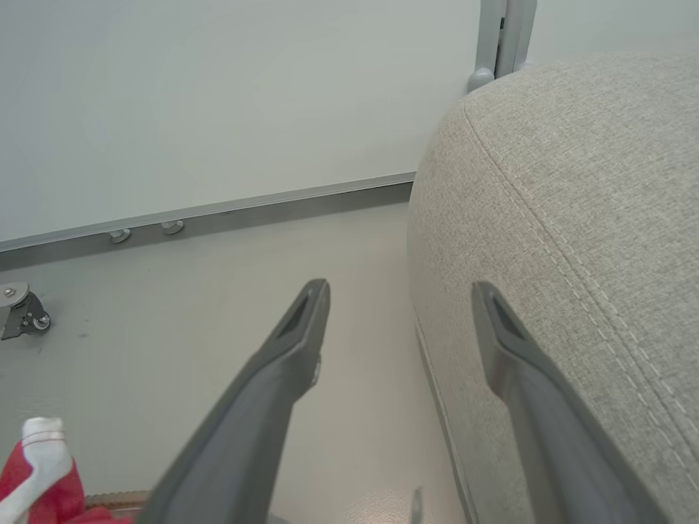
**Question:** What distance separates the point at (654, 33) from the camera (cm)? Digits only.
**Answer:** 46.5

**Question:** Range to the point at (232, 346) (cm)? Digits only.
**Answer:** 53.1

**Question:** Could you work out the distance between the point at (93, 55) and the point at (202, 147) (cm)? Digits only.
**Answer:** 16.0

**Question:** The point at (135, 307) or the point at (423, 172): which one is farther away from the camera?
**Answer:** point at (135, 307)

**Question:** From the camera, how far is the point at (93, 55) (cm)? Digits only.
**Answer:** 44.9

